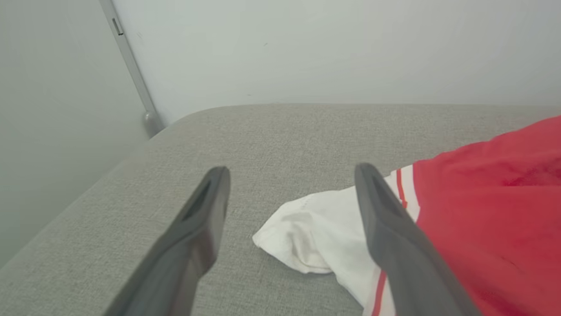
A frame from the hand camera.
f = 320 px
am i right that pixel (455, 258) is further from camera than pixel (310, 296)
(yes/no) no
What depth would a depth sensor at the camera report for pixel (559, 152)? I'd say 23 centimeters.
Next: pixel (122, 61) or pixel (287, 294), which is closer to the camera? Closer: pixel (287, 294)
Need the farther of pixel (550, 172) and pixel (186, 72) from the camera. Pixel (186, 72) is further away.
